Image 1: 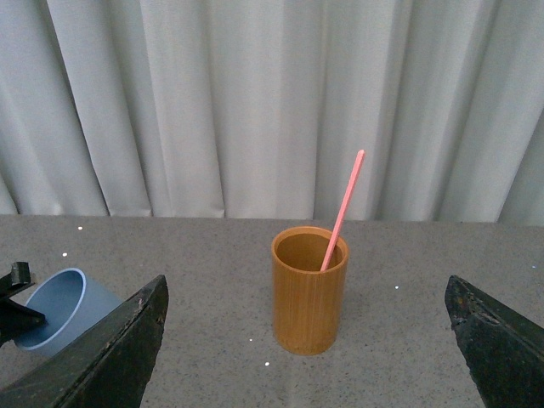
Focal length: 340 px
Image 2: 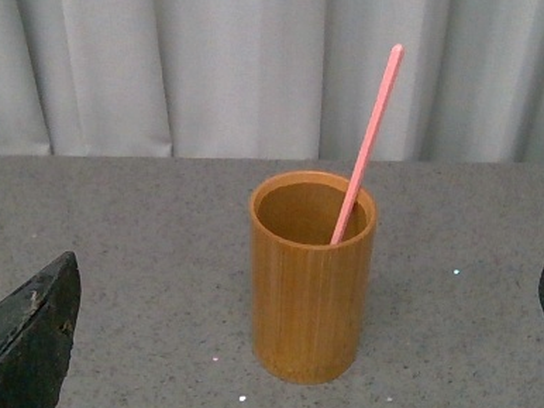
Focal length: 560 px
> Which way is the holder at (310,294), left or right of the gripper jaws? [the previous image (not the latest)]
Right
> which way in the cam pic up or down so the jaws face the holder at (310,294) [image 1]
Down
